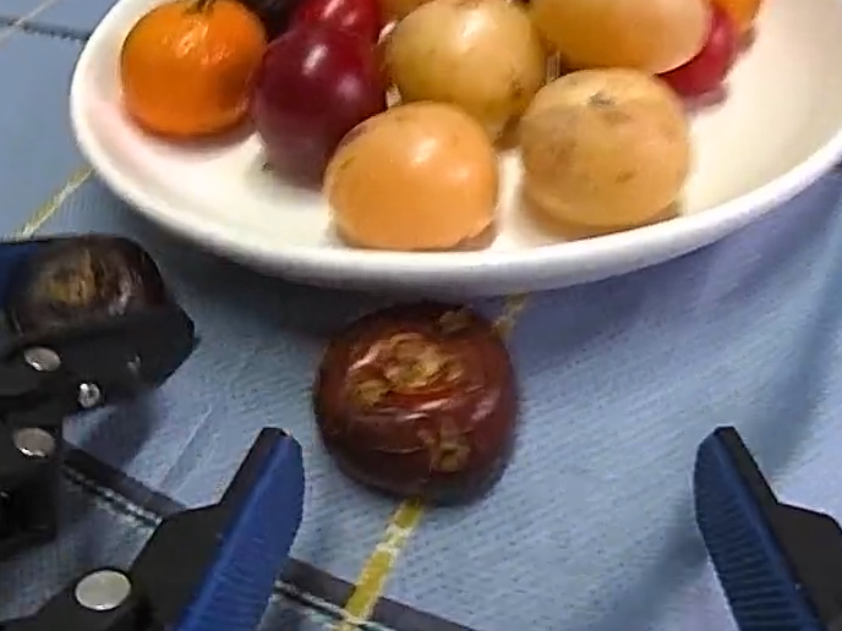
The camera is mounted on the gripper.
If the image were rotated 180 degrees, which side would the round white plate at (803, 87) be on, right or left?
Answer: Left.
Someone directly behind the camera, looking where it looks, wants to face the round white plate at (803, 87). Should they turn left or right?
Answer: Right.
